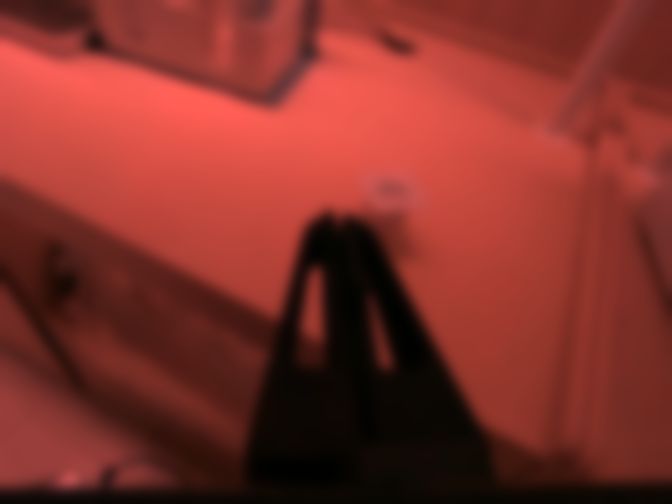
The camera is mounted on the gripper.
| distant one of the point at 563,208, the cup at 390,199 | point at 563,208 |
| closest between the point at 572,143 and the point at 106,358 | point at 572,143 |
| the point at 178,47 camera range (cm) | 63.2 |
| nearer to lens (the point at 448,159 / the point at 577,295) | point at 577,295 |
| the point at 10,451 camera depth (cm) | 108.9 |
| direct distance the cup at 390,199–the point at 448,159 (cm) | 19.6 |
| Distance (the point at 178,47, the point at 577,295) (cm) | 59.5 |
